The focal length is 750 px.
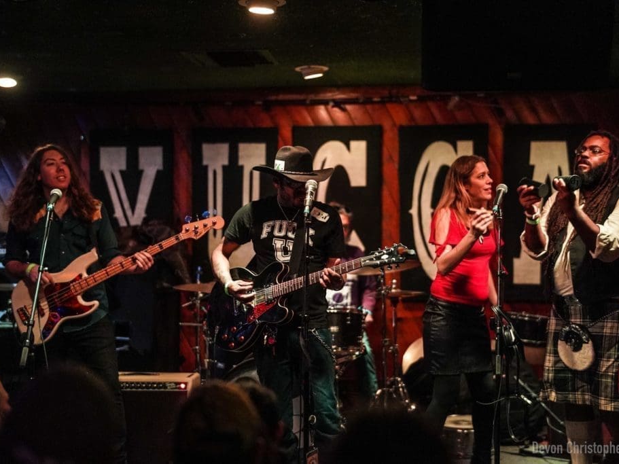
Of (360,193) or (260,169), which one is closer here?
(260,169)

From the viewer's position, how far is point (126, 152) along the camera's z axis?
30.1ft

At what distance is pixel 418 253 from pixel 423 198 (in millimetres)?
645

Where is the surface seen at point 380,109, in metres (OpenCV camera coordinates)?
(0.83, -1.44, 8.78)

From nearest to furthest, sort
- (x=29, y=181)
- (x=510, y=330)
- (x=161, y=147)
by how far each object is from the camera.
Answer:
(x=510, y=330) → (x=29, y=181) → (x=161, y=147)

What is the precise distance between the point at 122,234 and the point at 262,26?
3.48 metres

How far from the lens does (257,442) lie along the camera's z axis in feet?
5.91

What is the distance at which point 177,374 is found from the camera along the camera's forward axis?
265 inches

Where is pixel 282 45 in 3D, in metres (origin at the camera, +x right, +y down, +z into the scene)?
(-0.26, -1.75, 7.08)

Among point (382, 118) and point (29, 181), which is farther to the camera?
point (382, 118)

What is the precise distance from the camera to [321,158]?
8.79 metres

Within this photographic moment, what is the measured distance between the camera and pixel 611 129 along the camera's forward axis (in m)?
8.32

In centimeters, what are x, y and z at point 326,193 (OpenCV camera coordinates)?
(20, -44, 877)

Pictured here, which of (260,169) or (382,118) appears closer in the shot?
(260,169)

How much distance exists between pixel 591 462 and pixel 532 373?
9.82ft

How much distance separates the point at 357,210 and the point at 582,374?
463cm

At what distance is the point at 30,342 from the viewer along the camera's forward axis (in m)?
4.60

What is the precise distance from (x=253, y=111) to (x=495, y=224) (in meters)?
4.38

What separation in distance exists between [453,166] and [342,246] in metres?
1.00

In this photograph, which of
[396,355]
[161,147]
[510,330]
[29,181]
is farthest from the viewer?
[161,147]

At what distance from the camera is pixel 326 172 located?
15.5ft

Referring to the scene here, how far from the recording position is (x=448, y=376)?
480 cm

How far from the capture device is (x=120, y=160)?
30.1ft
